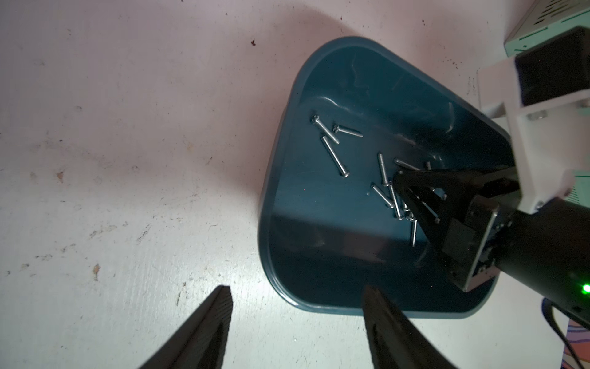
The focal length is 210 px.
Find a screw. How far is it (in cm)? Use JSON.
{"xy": [345, 172], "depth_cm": 19.7}
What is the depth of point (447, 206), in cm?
16.4
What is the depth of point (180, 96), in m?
0.151
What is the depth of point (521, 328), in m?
0.353
